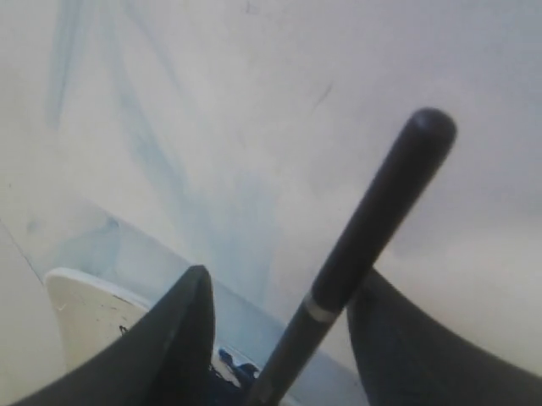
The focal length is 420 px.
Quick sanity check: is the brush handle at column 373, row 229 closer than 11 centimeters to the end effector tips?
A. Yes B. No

A

